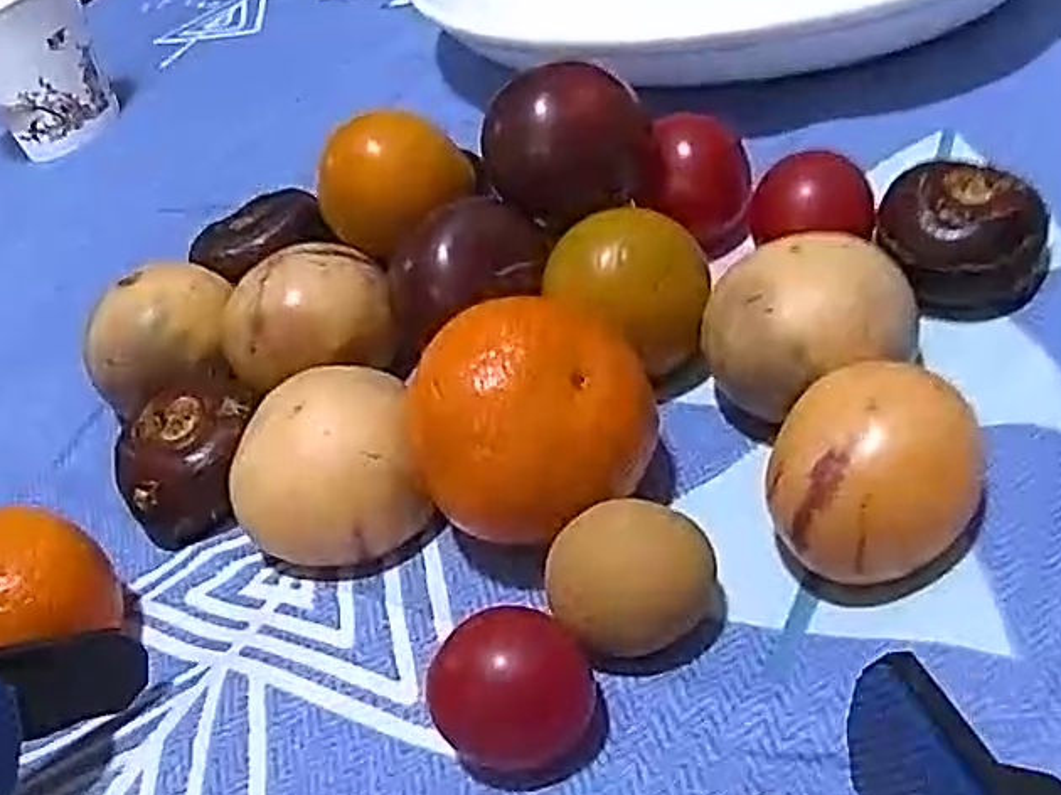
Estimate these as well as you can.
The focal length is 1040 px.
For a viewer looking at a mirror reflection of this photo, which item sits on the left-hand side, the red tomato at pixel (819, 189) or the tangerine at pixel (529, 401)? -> The red tomato
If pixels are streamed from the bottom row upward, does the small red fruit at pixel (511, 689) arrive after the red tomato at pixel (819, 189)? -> No
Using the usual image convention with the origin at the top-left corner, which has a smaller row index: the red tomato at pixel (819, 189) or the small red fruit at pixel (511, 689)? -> The red tomato
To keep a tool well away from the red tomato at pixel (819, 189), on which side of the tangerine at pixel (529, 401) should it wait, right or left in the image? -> Left
